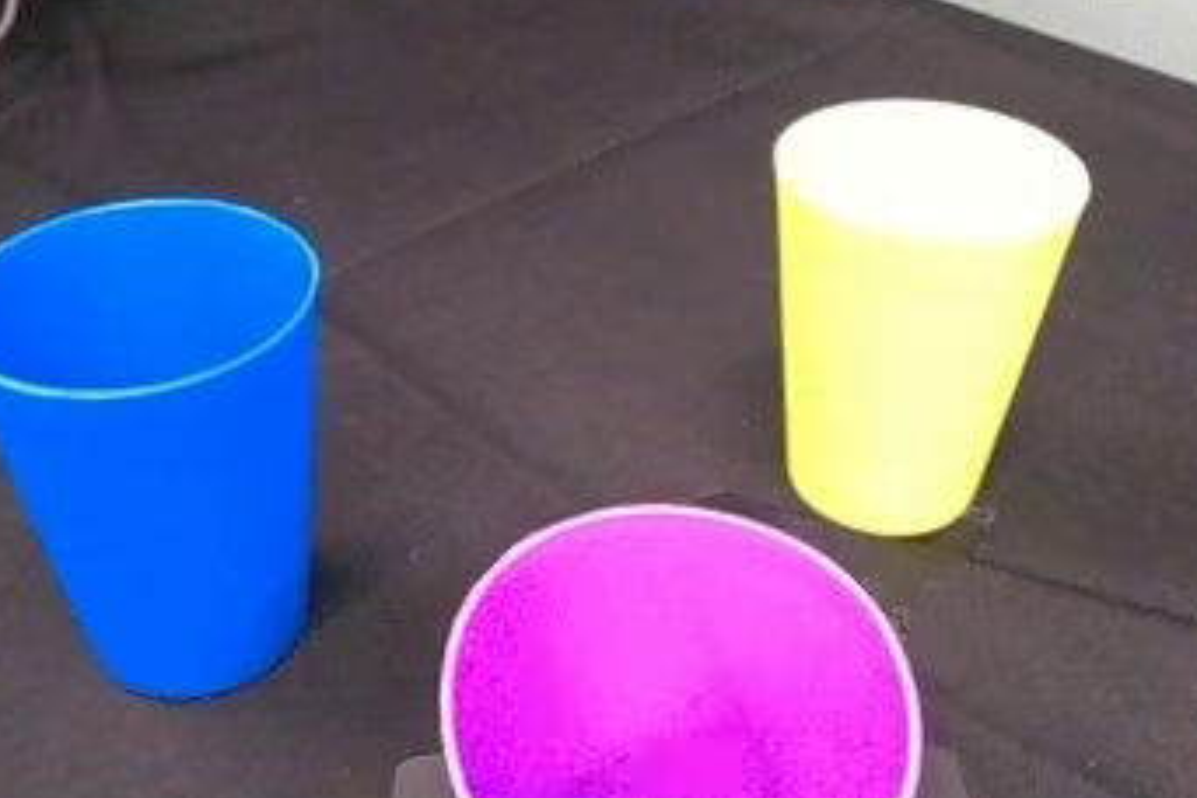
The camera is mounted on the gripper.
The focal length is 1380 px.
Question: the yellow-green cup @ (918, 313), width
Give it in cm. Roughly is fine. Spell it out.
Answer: Five centimetres.

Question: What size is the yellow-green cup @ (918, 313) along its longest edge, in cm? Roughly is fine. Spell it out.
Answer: Ten centimetres.

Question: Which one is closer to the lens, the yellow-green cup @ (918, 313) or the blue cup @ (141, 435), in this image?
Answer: The blue cup.

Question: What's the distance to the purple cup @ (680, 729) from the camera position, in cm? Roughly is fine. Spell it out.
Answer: Nineteen centimetres.

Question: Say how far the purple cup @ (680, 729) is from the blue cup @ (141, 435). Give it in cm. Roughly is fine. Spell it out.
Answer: Ten centimetres.

